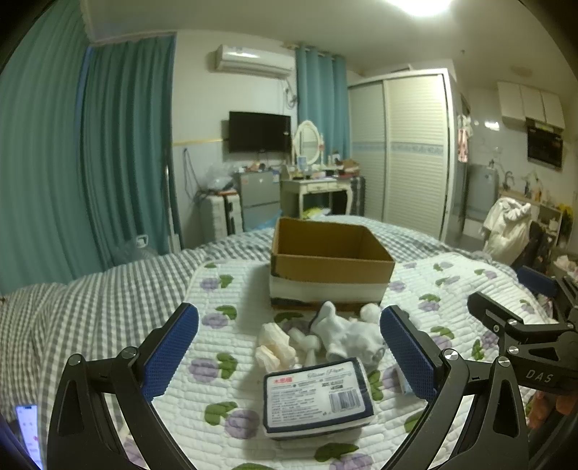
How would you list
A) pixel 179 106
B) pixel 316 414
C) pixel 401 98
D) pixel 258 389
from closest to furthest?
pixel 316 414 < pixel 258 389 < pixel 179 106 < pixel 401 98

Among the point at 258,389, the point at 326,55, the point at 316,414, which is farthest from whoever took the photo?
the point at 326,55

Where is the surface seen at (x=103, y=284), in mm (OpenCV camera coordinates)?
(-464, 105, 421)

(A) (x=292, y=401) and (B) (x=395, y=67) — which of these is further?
(B) (x=395, y=67)

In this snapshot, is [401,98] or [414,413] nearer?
[414,413]

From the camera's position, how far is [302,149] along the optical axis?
2.41 m

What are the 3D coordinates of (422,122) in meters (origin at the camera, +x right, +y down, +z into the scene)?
(1.455, -1.289, 1.807)

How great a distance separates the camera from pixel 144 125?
1.55m

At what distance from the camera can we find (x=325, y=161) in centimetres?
262.4

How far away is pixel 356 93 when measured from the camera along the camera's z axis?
2.41 m

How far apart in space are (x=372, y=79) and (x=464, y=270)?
2748mm

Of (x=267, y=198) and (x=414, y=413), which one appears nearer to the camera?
(x=414, y=413)

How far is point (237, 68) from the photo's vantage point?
172.9 centimetres

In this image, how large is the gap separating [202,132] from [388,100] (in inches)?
83.34

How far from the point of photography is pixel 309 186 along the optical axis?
2167 mm

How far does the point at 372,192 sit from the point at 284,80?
177.1 centimetres

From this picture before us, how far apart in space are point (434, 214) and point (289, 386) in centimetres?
244.4

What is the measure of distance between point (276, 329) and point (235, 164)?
208.5cm

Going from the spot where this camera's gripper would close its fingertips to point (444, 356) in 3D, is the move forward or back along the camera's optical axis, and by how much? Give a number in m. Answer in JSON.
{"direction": "back", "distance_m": 0.071}

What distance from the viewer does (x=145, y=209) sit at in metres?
1.80

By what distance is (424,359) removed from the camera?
6.3cm

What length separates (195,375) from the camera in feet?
0.84

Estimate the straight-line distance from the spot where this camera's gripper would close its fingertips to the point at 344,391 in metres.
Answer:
0.13

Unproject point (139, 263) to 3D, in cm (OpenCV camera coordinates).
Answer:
(-41.0, 5.5, 53.0)

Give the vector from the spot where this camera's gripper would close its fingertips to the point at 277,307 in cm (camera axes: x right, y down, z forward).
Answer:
(-1.5, 8.2, 26.6)

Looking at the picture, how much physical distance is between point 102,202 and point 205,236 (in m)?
1.09

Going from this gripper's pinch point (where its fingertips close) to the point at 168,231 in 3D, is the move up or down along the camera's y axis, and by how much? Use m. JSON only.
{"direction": "up", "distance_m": 0.149}
